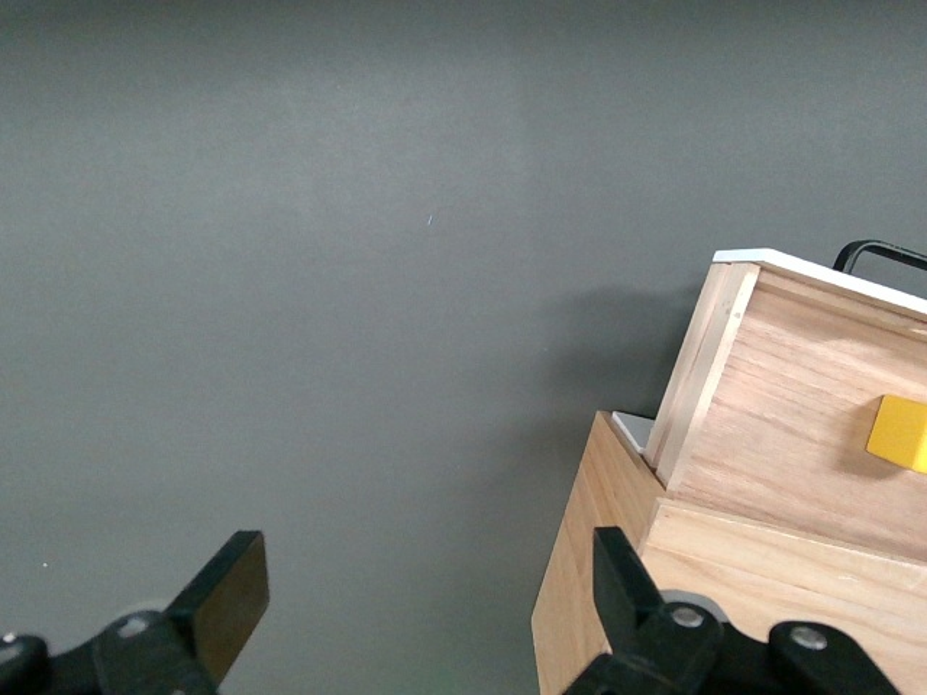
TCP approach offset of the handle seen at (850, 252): 24.9 cm
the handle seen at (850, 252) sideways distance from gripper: 28.6 cm right
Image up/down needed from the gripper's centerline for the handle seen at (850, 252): up
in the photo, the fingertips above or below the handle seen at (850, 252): below
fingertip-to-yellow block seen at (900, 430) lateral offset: 34.1 cm right
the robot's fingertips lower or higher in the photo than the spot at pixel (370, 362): lower
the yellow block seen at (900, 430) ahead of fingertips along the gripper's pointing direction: 26.2 cm
